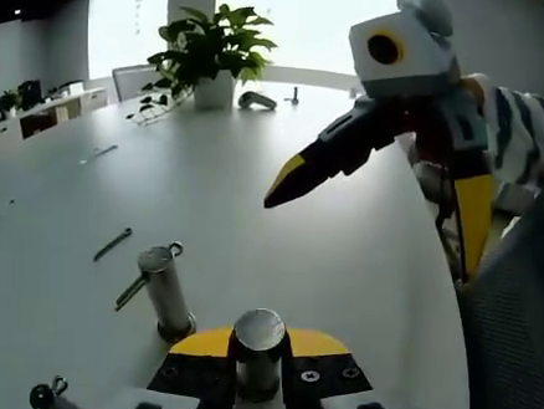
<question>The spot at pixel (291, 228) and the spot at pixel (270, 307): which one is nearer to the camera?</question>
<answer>spot at pixel (270, 307)</answer>
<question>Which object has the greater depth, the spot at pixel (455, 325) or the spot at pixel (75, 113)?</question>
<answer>spot at pixel (75, 113)</answer>
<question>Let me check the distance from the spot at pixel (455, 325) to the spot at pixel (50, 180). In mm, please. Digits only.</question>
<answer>571</answer>
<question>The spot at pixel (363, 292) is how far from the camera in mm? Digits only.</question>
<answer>193</answer>
